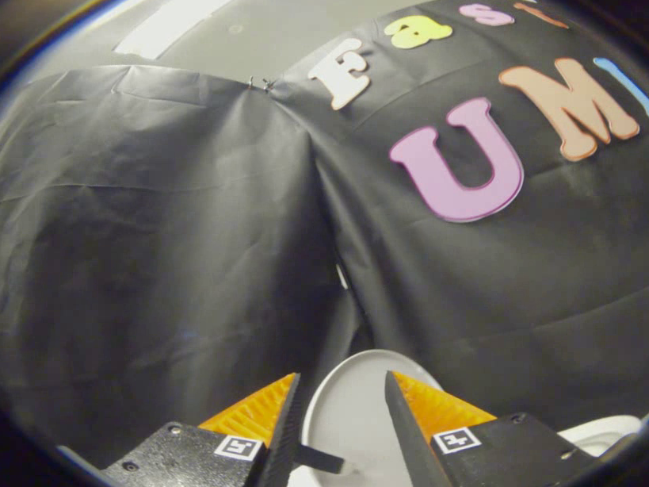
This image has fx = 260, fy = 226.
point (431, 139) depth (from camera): 54.7 centimetres
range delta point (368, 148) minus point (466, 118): 22.2 centimetres
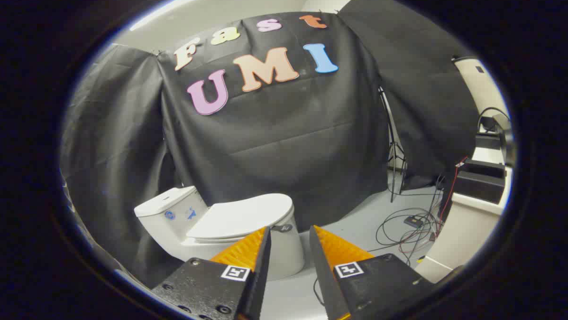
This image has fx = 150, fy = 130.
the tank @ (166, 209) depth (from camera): 36.2 centimetres
